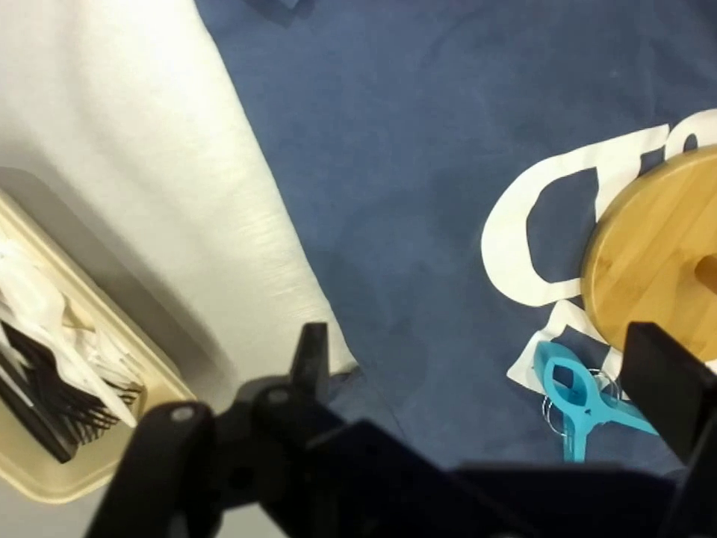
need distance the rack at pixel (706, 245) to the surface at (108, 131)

38.5 cm

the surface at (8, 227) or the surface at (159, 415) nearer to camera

The surface at (159, 415)

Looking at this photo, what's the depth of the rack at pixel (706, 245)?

35.5 cm

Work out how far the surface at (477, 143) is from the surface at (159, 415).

27.5 cm

